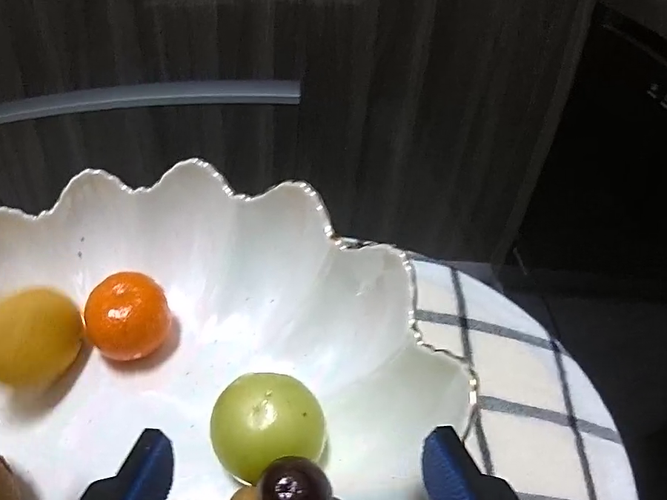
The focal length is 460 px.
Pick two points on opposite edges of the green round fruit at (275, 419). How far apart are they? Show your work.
Actual size: about 4.7 cm
Edges: (210, 442), (320, 404)
Size in the image = sqrt((320 - 210)^2 + (442 - 404)^2) = 116 px
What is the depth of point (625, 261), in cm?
45.9
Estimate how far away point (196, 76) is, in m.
0.604
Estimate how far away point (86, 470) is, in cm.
19.4
